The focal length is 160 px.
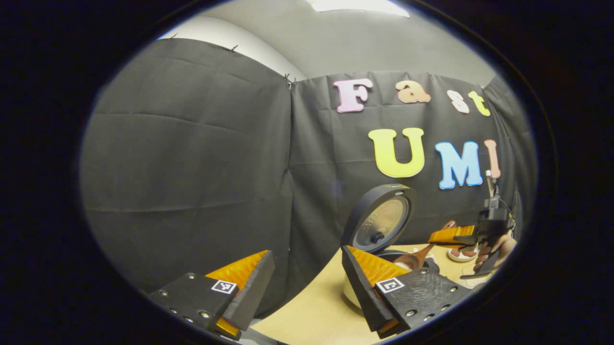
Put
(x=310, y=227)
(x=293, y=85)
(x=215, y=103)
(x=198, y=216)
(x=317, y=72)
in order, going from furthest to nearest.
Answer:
(x=317, y=72), (x=293, y=85), (x=310, y=227), (x=215, y=103), (x=198, y=216)

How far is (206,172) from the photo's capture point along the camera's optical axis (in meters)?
0.56

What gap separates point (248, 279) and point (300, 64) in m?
3.33

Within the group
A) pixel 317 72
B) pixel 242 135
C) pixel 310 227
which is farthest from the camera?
pixel 317 72

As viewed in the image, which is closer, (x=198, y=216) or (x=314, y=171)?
(x=198, y=216)

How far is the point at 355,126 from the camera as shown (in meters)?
0.92

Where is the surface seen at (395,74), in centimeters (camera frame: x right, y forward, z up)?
(71.7, 83.2, 90.5)

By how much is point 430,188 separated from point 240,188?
107.7 cm

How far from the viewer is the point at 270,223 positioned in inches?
33.14

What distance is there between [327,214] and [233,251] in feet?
1.99

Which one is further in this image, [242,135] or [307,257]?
[307,257]

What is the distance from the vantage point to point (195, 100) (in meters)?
0.49

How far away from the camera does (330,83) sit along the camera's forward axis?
1.03m

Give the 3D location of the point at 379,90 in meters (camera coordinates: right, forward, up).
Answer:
(0.540, 0.879, 0.697)

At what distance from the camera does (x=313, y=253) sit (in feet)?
3.13

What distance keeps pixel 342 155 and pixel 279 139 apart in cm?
42.9

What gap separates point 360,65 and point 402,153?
8.227 ft

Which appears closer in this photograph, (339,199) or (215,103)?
(215,103)

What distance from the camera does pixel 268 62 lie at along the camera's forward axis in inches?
61.06

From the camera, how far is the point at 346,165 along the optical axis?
914 millimetres

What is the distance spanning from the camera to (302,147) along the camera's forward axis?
40.69 inches

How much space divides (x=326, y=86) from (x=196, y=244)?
4.653ft

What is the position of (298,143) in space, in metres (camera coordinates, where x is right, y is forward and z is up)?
(-0.055, 1.048, 0.237)
